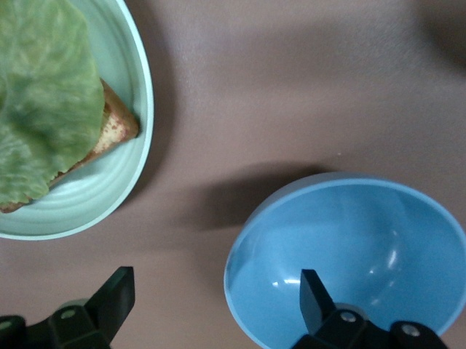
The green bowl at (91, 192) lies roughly 0.11 m from the fingertips.
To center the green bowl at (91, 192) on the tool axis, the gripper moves 0.09 m left and 0.05 m up.
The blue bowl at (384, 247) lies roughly 0.12 m from the fingertips.
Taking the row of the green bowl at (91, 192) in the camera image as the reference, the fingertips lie below it.
